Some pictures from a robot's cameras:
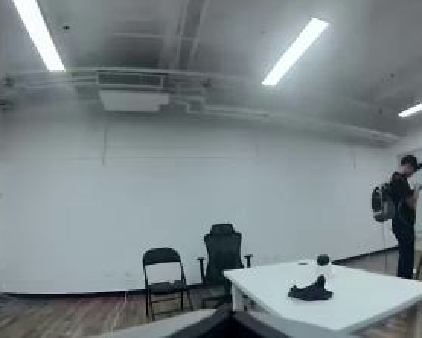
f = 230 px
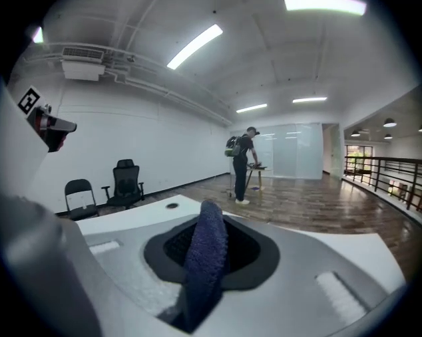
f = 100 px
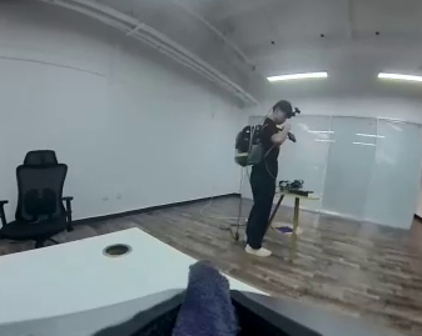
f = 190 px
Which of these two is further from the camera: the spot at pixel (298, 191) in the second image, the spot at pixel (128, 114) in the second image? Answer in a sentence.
Ranking the spot at pixel (298, 191) in the second image and the spot at pixel (128, 114) in the second image by depth, the farther comes out as the spot at pixel (298, 191) in the second image.

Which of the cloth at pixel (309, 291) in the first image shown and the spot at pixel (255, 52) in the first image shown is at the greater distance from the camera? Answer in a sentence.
Between the cloth at pixel (309, 291) in the first image shown and the spot at pixel (255, 52) in the first image shown, the object deeper in the scene is the spot at pixel (255, 52) in the first image shown.

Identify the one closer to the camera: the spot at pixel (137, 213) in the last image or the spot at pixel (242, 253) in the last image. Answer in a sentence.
Of the spot at pixel (137, 213) in the last image and the spot at pixel (242, 253) in the last image, nearest the camera position is the spot at pixel (242, 253) in the last image.

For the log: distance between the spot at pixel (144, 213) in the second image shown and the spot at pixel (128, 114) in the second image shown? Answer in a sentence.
Going straight from the spot at pixel (144, 213) in the second image shown to the spot at pixel (128, 114) in the second image shown covers 262 centimetres.

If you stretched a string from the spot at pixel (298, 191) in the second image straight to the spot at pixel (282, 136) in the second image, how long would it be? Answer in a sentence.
The real-world distance between the spot at pixel (298, 191) in the second image and the spot at pixel (282, 136) in the second image is approximately 241 centimetres.

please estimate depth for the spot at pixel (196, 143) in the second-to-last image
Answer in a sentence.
The range from the camera to the spot at pixel (196, 143) in the second-to-last image is 352 centimetres.

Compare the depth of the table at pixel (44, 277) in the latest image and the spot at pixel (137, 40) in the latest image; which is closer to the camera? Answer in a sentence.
Between the table at pixel (44, 277) in the latest image and the spot at pixel (137, 40) in the latest image, the one more in the foreground is the table at pixel (44, 277) in the latest image.

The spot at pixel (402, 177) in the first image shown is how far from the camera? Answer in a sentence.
The range from the camera to the spot at pixel (402, 177) in the first image shown is 190 centimetres.

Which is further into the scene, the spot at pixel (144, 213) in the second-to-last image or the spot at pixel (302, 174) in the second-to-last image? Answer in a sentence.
Between the spot at pixel (144, 213) in the second-to-last image and the spot at pixel (302, 174) in the second-to-last image, the object deeper in the scene is the spot at pixel (302, 174) in the second-to-last image.

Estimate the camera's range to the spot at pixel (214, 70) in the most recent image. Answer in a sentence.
Relative to the camera, the spot at pixel (214, 70) in the most recent image sits at a depth of 324 centimetres.

